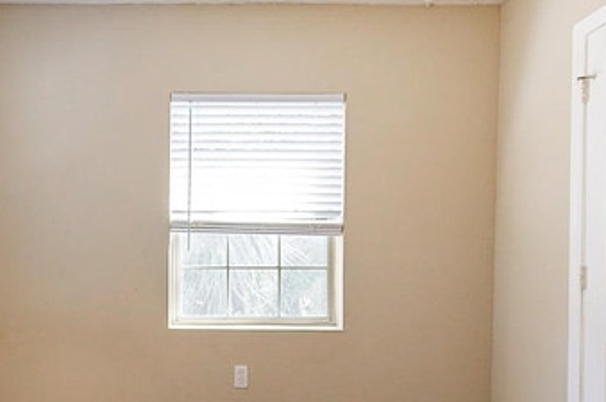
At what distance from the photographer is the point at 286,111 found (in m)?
3.49

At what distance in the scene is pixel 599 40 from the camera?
275 centimetres

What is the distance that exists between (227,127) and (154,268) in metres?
0.84

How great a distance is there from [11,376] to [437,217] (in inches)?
93.9

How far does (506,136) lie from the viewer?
3516mm

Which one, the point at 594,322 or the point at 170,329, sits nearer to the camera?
the point at 594,322

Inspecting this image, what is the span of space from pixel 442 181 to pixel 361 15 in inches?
38.1

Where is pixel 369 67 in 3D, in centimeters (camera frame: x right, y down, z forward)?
(33, -70, 354)

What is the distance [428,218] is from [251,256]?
95 cm

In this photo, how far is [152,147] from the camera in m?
3.35

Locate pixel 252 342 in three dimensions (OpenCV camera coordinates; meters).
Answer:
(-0.27, 0.75, 3.39)

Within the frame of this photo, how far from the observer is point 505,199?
11.5 feet

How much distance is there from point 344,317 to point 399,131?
1.02 m

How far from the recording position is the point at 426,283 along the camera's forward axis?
139 inches

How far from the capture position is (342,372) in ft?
11.3

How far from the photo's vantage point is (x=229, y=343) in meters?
3.37

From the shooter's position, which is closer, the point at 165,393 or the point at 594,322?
the point at 594,322

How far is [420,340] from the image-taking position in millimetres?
3504

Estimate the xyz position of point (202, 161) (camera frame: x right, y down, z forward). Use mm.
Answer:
(-533, -207, 3417)

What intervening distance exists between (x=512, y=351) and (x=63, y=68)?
269 cm
